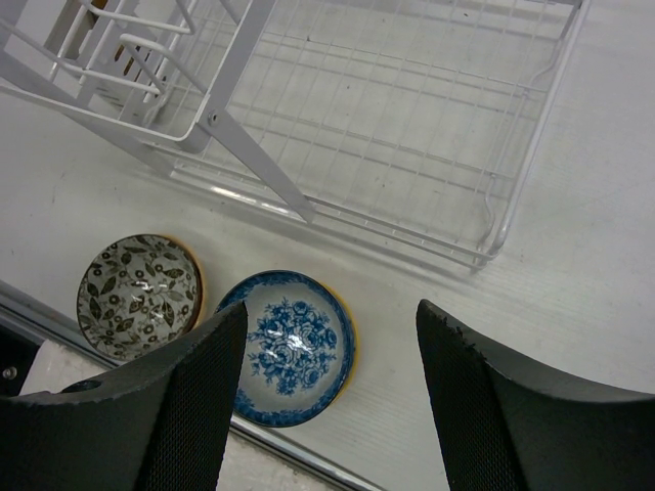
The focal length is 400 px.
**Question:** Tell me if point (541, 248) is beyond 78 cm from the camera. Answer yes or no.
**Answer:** No

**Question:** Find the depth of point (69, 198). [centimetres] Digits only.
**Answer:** 48.9

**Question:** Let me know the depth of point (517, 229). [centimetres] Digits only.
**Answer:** 37.5

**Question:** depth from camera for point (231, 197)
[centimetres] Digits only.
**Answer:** 44.2

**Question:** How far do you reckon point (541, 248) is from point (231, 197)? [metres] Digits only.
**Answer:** 0.317

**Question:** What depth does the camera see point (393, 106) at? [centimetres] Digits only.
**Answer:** 42.3

